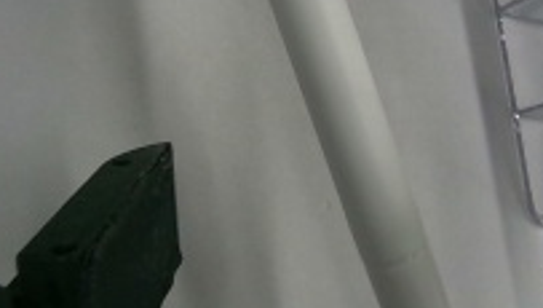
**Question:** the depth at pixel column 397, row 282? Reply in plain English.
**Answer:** It's roughly 10.2 centimetres from the lens.

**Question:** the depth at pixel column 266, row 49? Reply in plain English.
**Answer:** It's roughly 16.4 centimetres from the lens.

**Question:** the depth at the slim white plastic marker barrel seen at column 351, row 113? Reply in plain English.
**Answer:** It's roughly 9.8 centimetres from the lens.

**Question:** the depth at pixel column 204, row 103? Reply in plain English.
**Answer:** It's roughly 15.1 centimetres from the lens.

